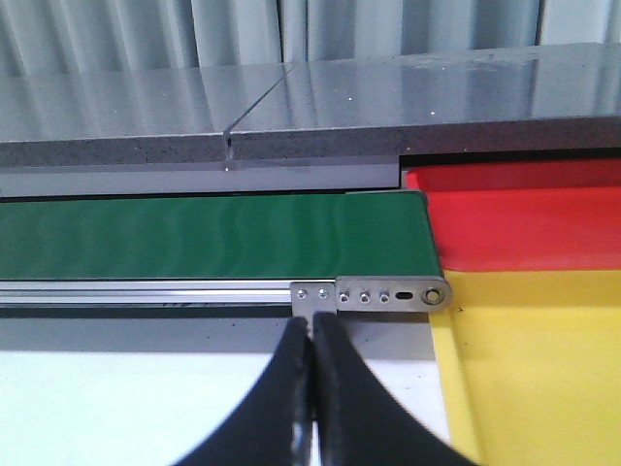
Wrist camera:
### How far does the camera sit from the red tray seen at (525, 218)?
Approximately 54.1 cm

### How far from the camera would you say the yellow tray seen at (543, 369) is?
Approximately 33.7 cm

### I need to know which is nearer the camera, pixel (270, 221) or pixel (157, 51).
Pixel (270, 221)

### Which is more close to camera, pixel (619, 249) or pixel (434, 251)?
Pixel (434, 251)

